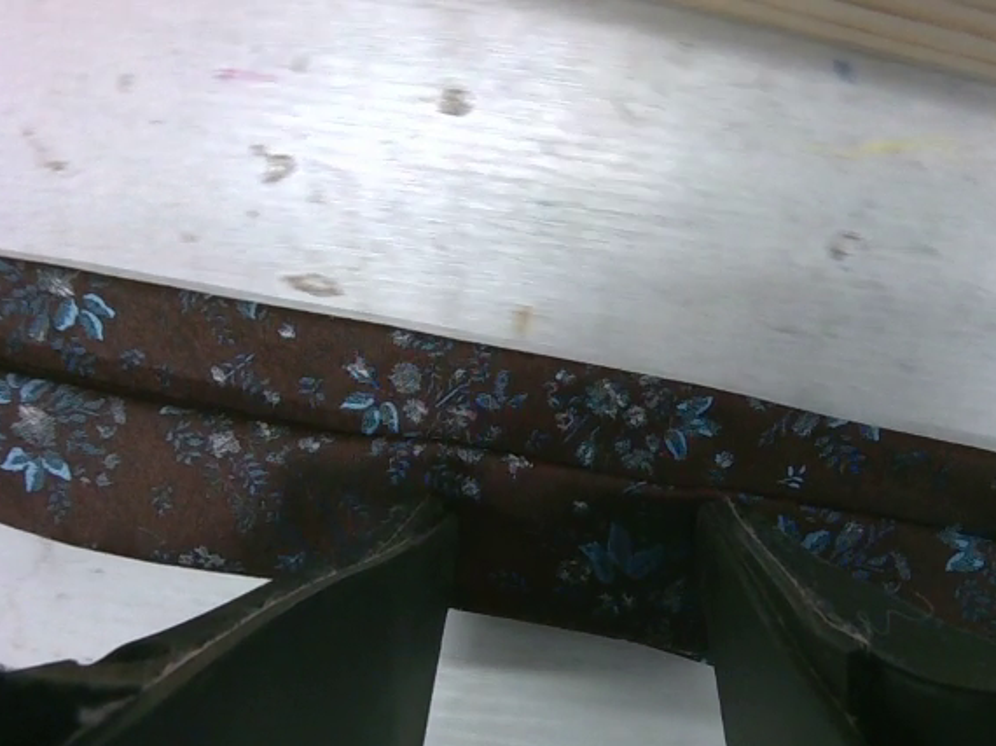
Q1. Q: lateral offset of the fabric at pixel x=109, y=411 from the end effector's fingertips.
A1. Roughly 9.4 cm left for the fabric at pixel x=109, y=411.

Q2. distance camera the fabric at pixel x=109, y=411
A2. 15.2 cm or so.

